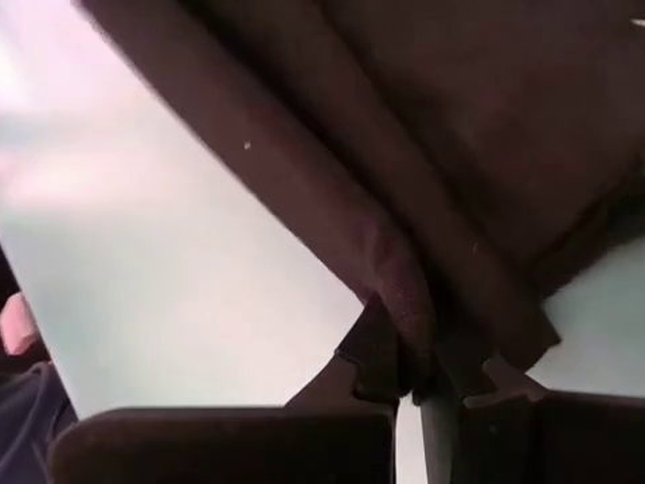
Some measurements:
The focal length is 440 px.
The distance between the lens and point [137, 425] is 35 millimetres.
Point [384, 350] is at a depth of 74 millimetres.
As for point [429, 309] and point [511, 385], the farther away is point [429, 309].
